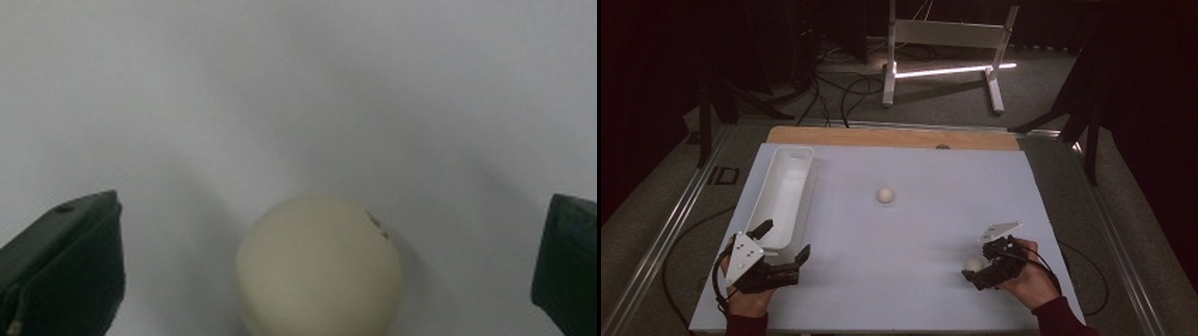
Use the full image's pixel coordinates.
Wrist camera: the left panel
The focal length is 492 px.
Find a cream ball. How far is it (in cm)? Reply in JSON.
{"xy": [321, 280], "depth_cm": 10.5}
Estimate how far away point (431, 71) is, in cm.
15.3
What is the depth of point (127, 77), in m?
0.153
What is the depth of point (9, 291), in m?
0.061
